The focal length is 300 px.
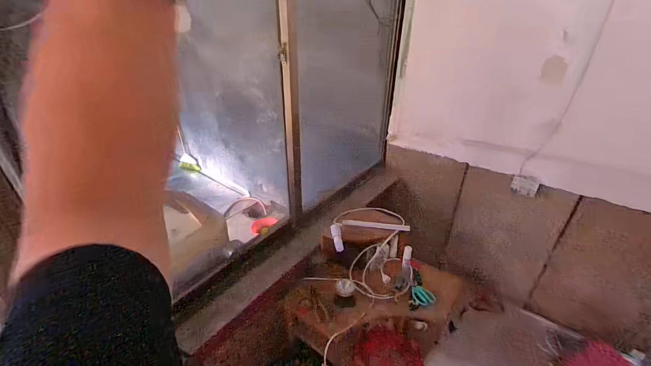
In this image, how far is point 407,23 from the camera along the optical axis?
1466 mm

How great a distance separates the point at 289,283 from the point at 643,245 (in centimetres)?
134.0

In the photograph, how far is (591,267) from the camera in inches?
51.24

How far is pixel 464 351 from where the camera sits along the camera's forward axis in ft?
5.058

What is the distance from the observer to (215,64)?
242.8 centimetres

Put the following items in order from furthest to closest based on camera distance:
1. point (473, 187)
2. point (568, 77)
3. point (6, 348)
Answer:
point (473, 187) > point (568, 77) > point (6, 348)

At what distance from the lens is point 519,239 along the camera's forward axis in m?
1.492

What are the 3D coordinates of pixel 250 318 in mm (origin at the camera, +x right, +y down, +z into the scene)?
(-278, 499, 1119)

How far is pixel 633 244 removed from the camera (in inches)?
45.46

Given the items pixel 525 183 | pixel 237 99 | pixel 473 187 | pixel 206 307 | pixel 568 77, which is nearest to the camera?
pixel 206 307

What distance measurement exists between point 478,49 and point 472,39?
0.219 ft

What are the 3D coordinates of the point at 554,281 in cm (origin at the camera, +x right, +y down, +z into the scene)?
(106.8, 46.0, 141.3)

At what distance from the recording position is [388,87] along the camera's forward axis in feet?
5.461

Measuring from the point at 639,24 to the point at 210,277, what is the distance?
1.535 meters

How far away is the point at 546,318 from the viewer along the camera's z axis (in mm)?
1426

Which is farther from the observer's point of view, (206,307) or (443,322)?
(443,322)

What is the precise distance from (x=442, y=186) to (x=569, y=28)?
839 mm

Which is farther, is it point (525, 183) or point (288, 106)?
point (525, 183)

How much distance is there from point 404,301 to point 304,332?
41.7 cm

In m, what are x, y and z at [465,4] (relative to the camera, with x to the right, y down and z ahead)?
(0.688, -0.878, 1.491)

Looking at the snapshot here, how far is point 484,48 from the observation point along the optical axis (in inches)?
58.20

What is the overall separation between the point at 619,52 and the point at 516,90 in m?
0.422
